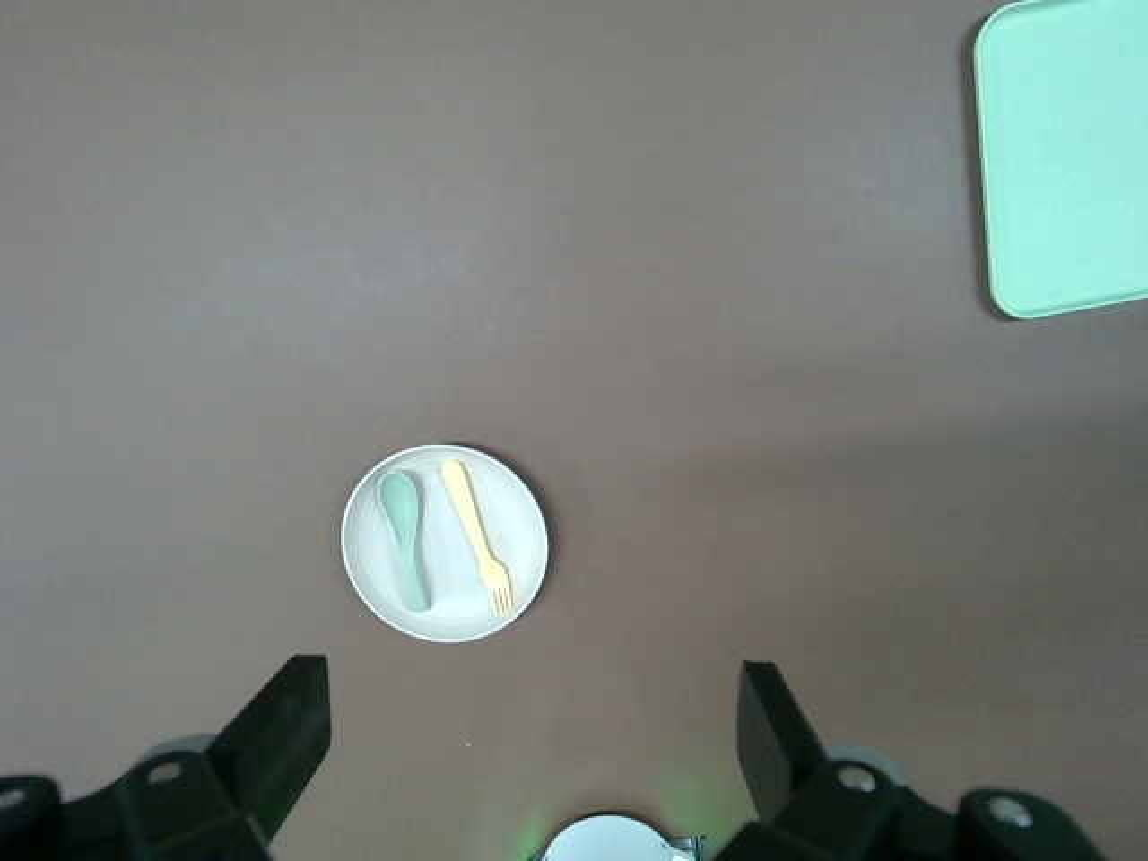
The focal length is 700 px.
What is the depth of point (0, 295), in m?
0.65
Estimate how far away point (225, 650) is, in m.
0.71
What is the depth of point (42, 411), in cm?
67.2
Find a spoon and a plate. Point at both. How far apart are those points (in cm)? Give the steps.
Spoon: at (408, 533), depth ≈ 67.5 cm
Plate: at (445, 540), depth ≈ 68.5 cm
Difference in the image plane ≈ 3.6 cm
Depth difference = 68.5 − 67.5 = 1.0 cm
Distance = √(difference in the image plane² + depth difference²) = √(3.6² + 1.0²) = 3.7 cm
